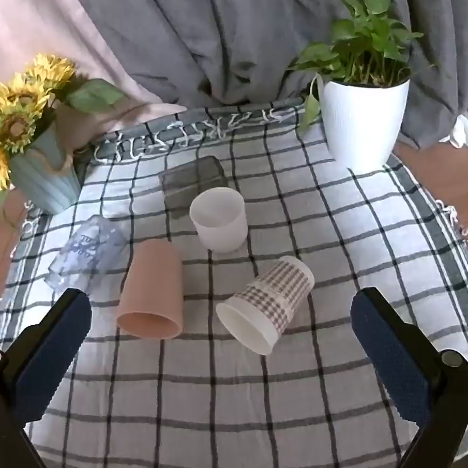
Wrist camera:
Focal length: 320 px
How wide is the white cup at <216, 211>, so I know how far to open the claw? Answer in centimetres. Answer: 6.3 cm
which is nearer, the checked cloth at <191, 423> or the sunflower pot at <44, 174> Answer: the checked cloth
Depth to the pink cup at <151, 309>, please. Answer in centimetres. Answer: 30.3 cm
Please tell me whether the white plant pot at <360, 118> or the checked paper cup at <257, 314> is farther from the camera. Answer: the white plant pot
What's the range from the camera to the white cup at <216, 211>? Answer in centimetres. Answer: 39.6 cm
